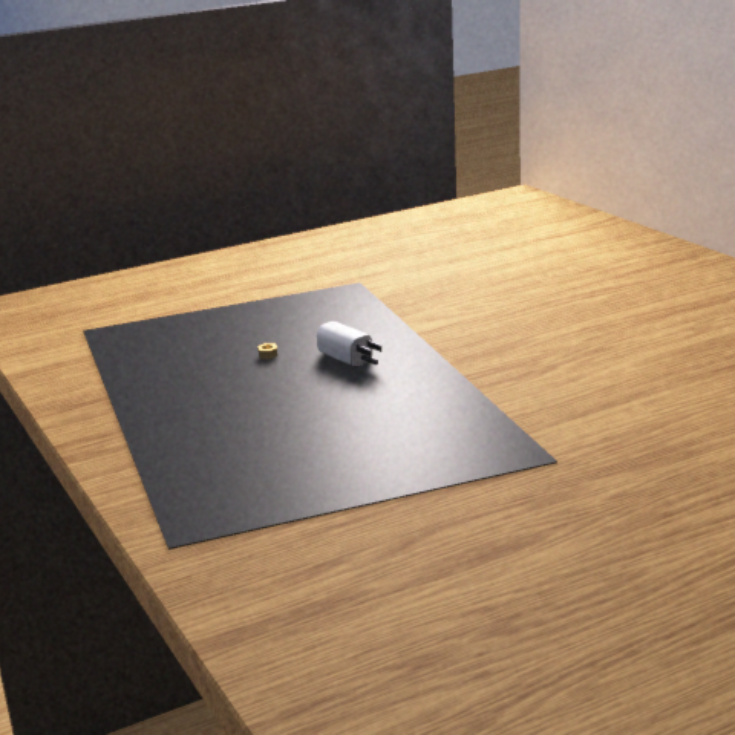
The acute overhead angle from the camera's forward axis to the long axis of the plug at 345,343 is 40 degrees.
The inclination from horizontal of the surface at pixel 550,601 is 0 degrees.
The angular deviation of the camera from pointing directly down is 66 degrees.
